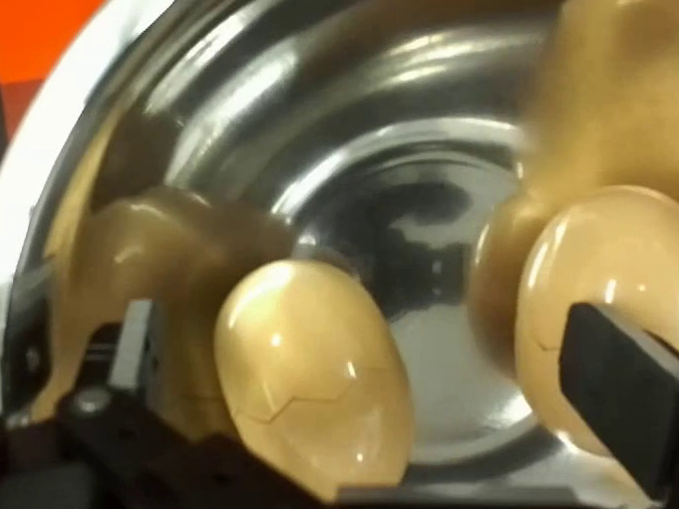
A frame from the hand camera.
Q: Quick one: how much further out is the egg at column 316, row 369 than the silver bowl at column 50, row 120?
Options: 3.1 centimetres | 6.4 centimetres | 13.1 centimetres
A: 3.1 centimetres
